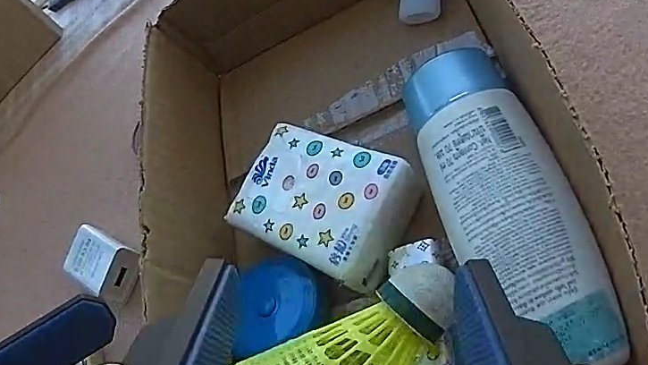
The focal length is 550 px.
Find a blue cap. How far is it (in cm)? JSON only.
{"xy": [442, 80], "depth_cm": 22.4}
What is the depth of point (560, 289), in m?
0.158
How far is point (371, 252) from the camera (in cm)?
21.3
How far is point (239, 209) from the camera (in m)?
0.245
